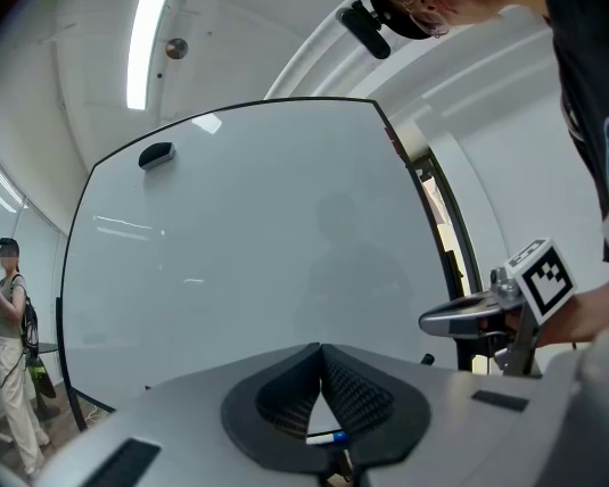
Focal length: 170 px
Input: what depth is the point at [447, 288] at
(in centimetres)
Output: Estimated at 29.6 centimetres.
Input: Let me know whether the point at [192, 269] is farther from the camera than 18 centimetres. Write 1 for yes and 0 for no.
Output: 1
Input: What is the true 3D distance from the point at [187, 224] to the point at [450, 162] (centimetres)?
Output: That's roughly 88.1 centimetres.
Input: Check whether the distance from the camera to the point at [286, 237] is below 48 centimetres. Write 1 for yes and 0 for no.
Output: 1
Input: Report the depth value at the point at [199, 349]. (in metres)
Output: I'd say 0.272 metres.
